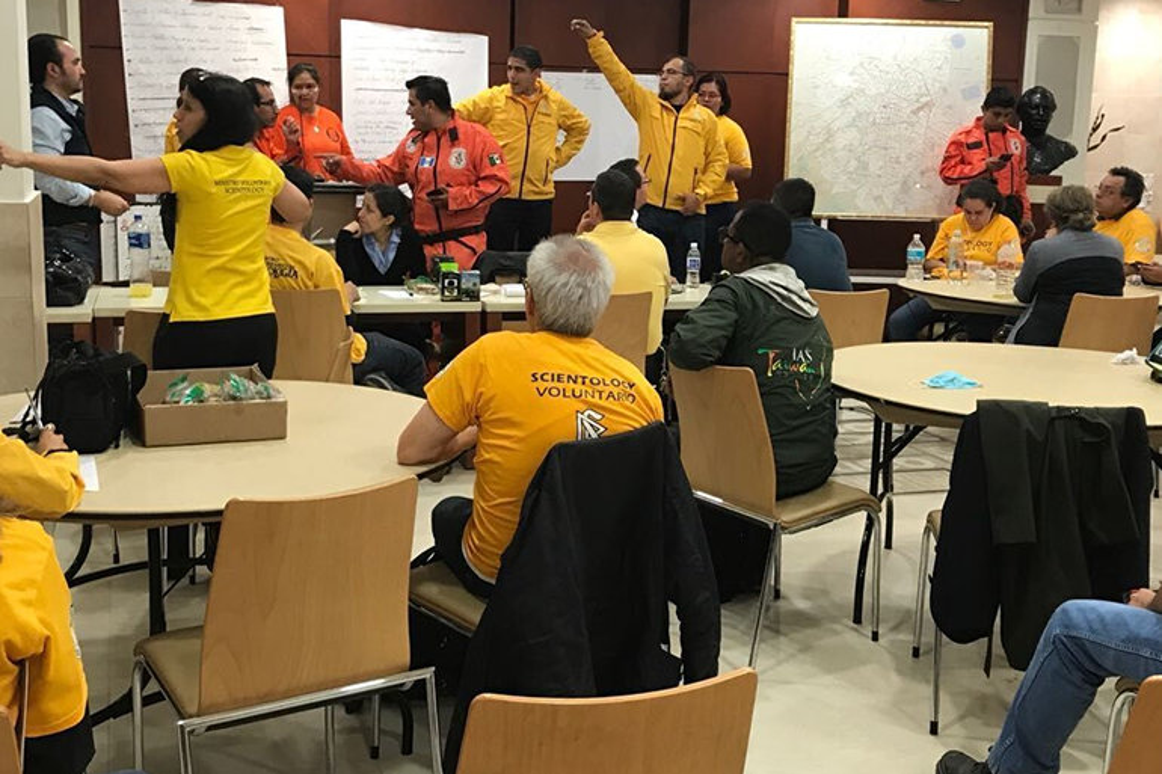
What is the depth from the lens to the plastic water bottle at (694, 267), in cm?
632.0
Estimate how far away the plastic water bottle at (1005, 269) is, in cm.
661.7
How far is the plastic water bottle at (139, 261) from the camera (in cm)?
523.4
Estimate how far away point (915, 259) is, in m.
6.598
